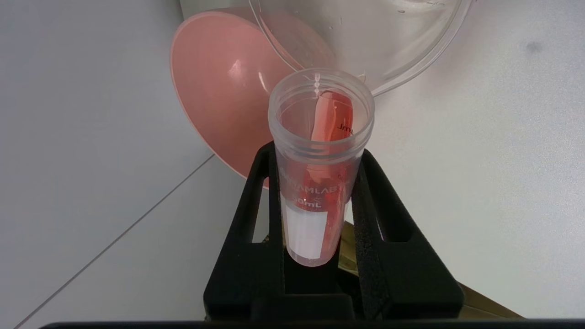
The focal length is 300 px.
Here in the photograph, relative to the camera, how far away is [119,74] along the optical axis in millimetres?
268

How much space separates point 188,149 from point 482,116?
330 millimetres

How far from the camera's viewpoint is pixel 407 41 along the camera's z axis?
19.6 centimetres

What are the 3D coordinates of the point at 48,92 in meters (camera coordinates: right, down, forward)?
(-0.186, -0.054, 0.225)

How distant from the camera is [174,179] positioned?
393mm

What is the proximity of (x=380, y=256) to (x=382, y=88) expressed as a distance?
65 mm

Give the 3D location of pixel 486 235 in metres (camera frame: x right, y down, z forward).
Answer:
(0.177, 0.066, 0.262)

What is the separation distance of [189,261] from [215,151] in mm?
309

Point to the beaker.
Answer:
[366, 46]

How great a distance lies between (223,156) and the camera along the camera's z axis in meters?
0.279

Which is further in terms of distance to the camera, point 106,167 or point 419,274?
point 106,167

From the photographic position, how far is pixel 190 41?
0.717ft

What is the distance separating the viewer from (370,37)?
209mm

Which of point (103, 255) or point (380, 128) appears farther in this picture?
point (103, 255)

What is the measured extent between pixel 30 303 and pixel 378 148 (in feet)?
1.209

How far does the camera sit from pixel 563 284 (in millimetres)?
251

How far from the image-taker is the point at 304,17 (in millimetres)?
226

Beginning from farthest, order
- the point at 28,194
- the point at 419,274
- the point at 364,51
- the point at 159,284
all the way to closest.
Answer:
the point at 159,284, the point at 28,194, the point at 364,51, the point at 419,274
